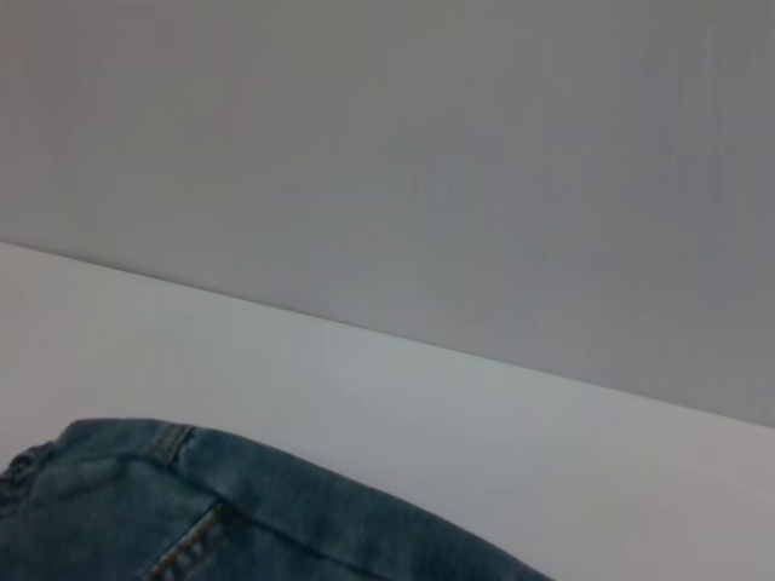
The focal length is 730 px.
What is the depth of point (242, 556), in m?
0.298
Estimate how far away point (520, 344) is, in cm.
42.5
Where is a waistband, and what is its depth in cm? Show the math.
Location: (343, 519)
Edges: (290, 539), (315, 467)
Size in pixels = √((315 - 290)² + (539 - 467)²) = 76 px
Physical size ≈ 3.4 cm
Distance from the camera = focal length × physical size / size in pixels = 730 × 3.4 / 76 = 32.7 cm
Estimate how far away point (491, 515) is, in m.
0.325
